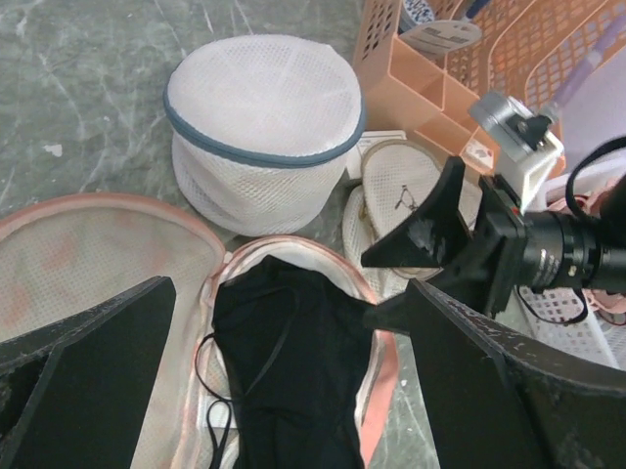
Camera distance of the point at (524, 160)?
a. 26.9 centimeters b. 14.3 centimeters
a.
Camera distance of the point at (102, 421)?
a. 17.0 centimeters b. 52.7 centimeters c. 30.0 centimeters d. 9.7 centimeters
d.
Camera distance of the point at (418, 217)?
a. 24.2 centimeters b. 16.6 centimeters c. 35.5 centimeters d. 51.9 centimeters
c.
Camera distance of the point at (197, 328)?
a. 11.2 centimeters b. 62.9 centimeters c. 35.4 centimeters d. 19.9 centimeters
c.
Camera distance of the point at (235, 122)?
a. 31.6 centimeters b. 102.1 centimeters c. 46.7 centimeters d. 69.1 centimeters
a.
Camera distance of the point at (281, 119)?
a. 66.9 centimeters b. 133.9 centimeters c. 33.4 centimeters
c.
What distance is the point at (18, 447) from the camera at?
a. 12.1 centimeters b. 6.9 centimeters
b.
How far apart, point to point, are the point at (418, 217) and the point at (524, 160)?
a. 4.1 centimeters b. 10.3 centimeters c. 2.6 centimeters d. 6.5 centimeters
b.
